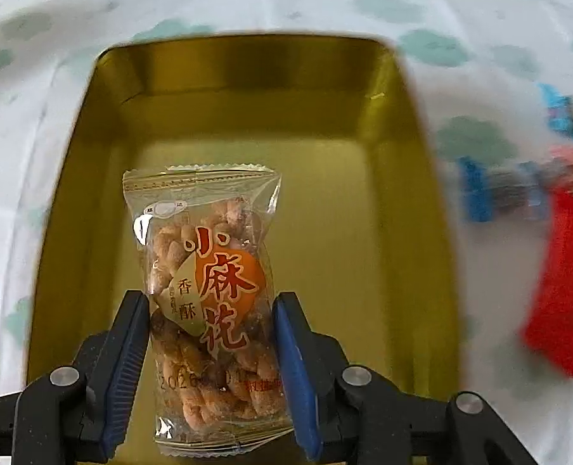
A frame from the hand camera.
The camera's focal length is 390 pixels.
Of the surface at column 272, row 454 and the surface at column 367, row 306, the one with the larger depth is the surface at column 367, row 306.
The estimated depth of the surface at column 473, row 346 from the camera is nineteen centimetres.
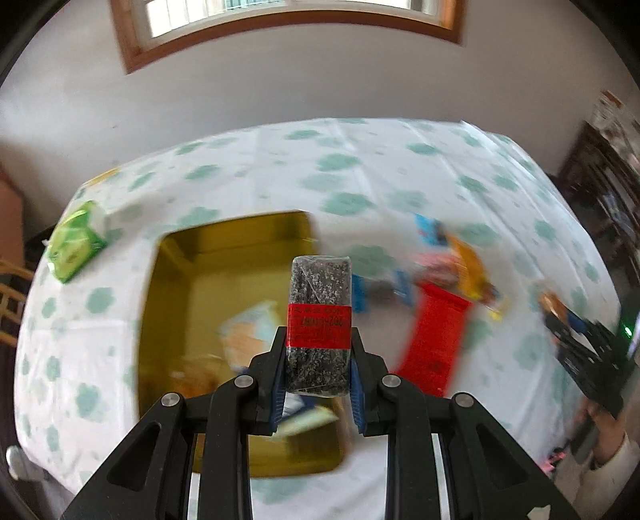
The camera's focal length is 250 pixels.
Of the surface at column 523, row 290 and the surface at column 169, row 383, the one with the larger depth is the surface at column 523, row 290.
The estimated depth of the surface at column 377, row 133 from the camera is forty-two centimetres.
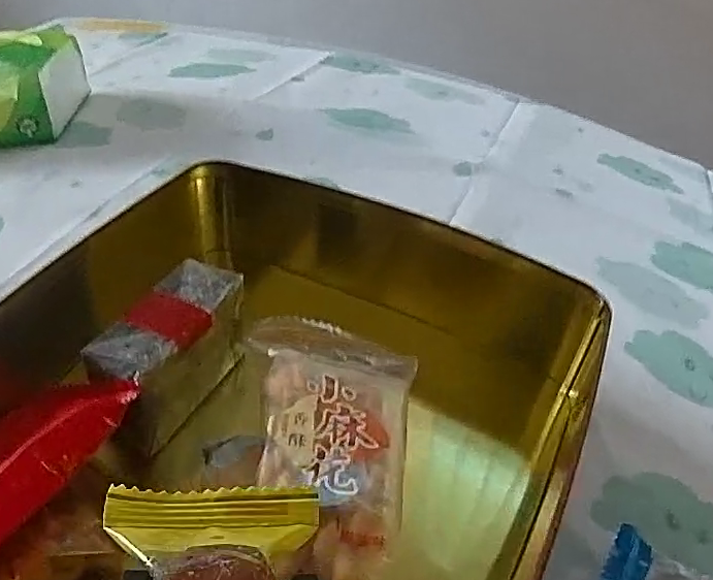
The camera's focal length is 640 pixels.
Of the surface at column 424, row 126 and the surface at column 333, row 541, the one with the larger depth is the surface at column 424, row 126.
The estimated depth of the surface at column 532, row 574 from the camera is thirteen centimetres.
